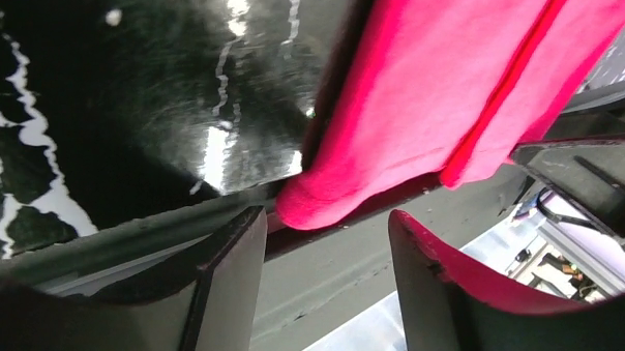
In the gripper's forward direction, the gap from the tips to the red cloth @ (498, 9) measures 1.8 in.
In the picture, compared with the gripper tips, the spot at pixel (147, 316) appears lower.
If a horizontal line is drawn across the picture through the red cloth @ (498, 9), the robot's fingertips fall below it.
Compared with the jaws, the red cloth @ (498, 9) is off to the right.
